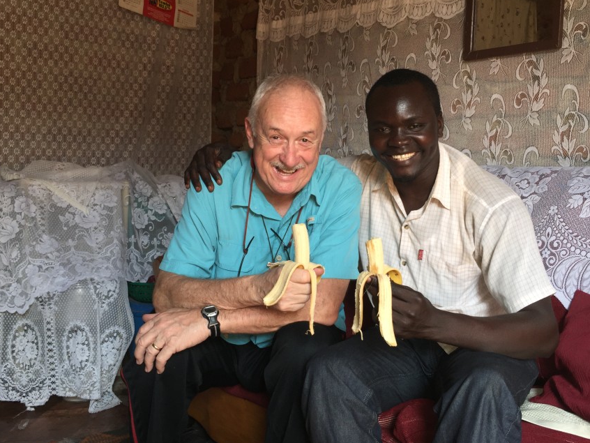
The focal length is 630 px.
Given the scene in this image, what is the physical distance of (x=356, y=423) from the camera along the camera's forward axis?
4.64 ft

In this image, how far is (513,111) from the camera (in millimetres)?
2223

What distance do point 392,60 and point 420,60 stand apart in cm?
17

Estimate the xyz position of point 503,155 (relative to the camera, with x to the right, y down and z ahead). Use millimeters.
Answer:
(766, -240, 2270)

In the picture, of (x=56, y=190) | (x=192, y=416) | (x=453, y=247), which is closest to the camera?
(x=453, y=247)

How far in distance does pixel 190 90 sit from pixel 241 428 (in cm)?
224

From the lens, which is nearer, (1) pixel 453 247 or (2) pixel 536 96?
(1) pixel 453 247

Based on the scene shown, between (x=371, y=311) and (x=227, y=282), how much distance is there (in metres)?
0.49

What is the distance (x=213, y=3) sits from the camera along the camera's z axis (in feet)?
12.0

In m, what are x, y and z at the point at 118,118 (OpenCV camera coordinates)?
(-0.93, -0.54, 3.30)

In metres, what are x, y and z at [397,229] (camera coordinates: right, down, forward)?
(0.29, 0.02, 1.77)

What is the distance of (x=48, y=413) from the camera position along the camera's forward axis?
2.55m

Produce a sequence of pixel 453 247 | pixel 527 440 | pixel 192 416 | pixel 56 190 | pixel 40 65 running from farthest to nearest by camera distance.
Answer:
pixel 40 65
pixel 56 190
pixel 192 416
pixel 453 247
pixel 527 440

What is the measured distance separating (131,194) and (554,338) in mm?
1971

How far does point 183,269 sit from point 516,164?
49.4 inches

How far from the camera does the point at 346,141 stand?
2909mm

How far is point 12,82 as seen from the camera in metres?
2.97

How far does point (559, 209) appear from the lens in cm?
181

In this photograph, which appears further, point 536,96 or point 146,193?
point 146,193

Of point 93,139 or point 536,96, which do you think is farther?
point 93,139

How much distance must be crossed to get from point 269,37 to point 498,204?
220cm

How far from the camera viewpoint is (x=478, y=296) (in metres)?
1.64

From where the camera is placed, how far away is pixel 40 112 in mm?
3071
